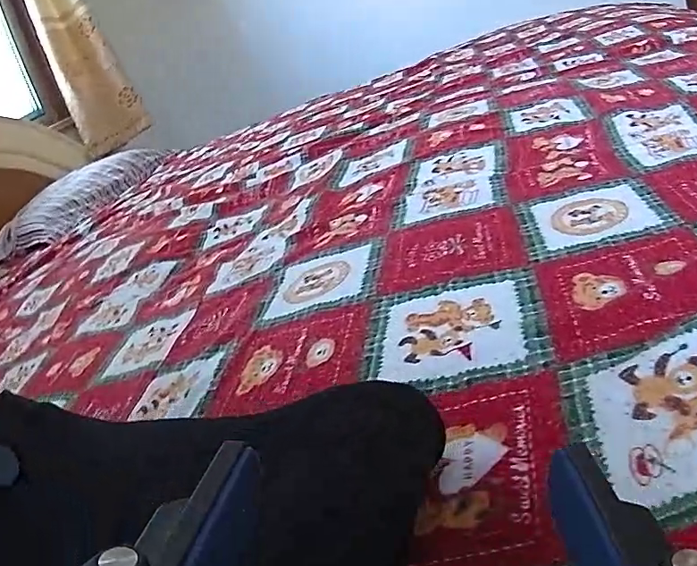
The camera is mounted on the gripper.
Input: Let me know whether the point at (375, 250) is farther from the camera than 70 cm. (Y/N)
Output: N
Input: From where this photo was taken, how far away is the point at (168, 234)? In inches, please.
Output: 28.1 in
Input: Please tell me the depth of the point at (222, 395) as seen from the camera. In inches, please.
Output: 12.3 in
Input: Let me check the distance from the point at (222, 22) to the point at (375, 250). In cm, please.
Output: 230.8 cm
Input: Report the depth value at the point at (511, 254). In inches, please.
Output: 12.6 in
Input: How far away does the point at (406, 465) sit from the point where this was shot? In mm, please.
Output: 180 mm
